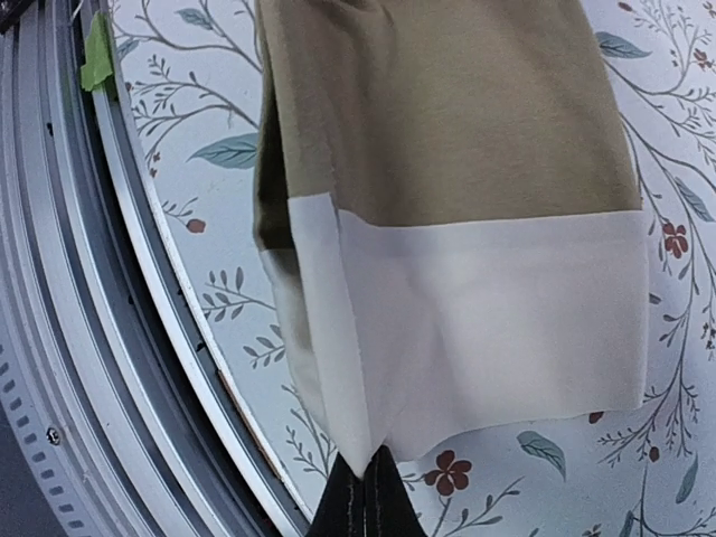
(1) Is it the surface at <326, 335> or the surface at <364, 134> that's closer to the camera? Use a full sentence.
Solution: The surface at <326, 335> and the surface at <364, 134> differ in depth, and the closer of them is the surface at <326, 335>.
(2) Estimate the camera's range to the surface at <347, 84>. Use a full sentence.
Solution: The distance between the lens and the surface at <347, 84> is 12.3 centimetres.
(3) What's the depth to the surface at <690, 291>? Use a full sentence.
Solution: The surface at <690, 291> has a depth from the camera of 11.8 centimetres.
